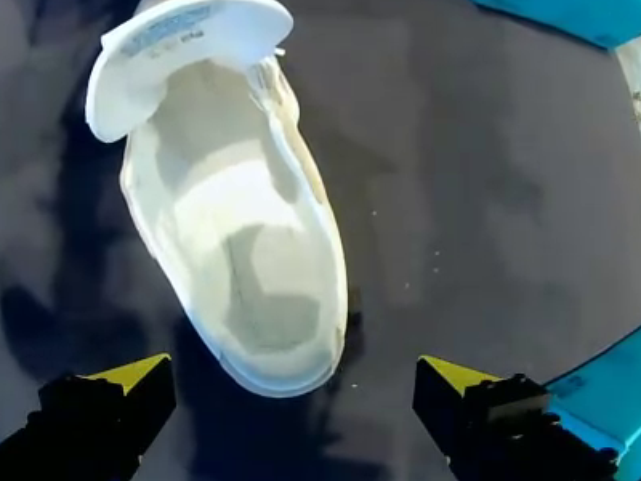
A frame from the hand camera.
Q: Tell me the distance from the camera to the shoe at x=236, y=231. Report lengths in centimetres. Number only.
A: 22.4
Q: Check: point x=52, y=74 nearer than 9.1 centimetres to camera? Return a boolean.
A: False
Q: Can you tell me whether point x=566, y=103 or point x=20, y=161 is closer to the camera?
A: point x=20, y=161
